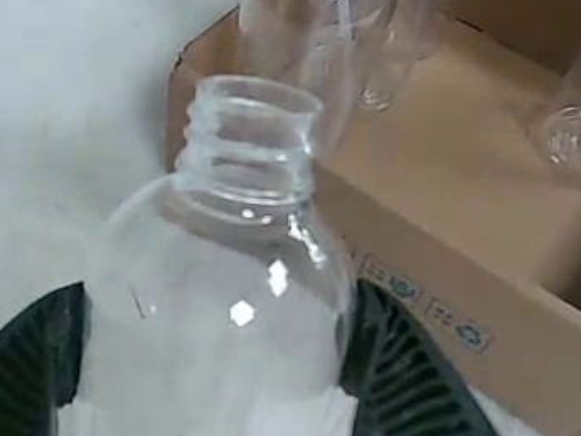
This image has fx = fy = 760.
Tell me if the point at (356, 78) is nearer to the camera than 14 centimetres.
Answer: no
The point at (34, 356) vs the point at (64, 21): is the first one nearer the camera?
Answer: yes
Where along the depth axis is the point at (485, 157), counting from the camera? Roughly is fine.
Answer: 29 centimetres
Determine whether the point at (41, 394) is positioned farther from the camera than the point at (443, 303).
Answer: no
